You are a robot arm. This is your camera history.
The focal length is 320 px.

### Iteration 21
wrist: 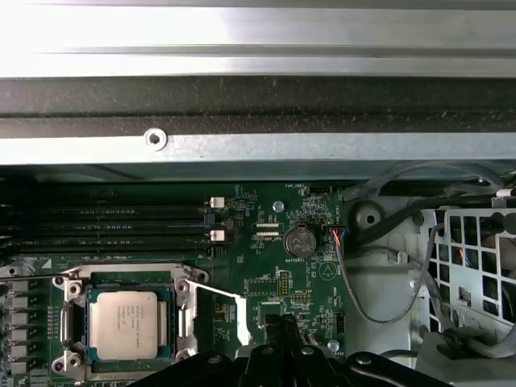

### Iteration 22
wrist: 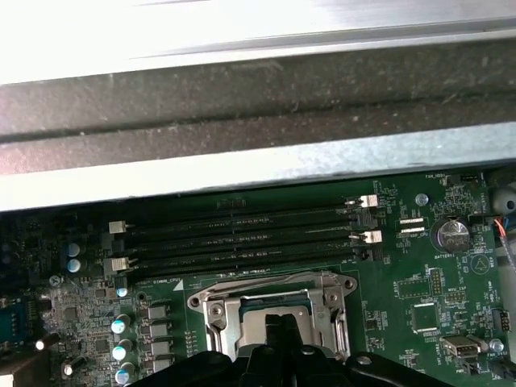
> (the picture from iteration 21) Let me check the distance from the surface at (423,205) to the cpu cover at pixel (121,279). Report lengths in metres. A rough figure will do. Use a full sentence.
The 3D distance between the surface at (423,205) and the cpu cover at pixel (121,279) comes to 0.22 m.
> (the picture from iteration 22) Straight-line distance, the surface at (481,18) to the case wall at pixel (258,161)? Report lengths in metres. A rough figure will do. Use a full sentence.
The segment joining the surface at (481,18) and the case wall at pixel (258,161) has a length of 0.27 m.
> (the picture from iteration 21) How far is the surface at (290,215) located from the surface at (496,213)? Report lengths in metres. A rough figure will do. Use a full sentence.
The actual distance between the surface at (290,215) and the surface at (496,213) is close to 0.12 m.
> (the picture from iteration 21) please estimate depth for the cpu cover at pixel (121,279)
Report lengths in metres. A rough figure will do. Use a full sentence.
The range from the camera to the cpu cover at pixel (121,279) is 0.21 m.
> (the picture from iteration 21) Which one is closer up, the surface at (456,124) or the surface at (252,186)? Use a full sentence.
Between the surface at (456,124) and the surface at (252,186), the one that comes first in depth is the surface at (456,124).
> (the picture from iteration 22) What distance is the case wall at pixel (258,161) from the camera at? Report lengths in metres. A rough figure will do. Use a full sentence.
The estimated depth of the case wall at pixel (258,161) from the camera is 0.05 m.
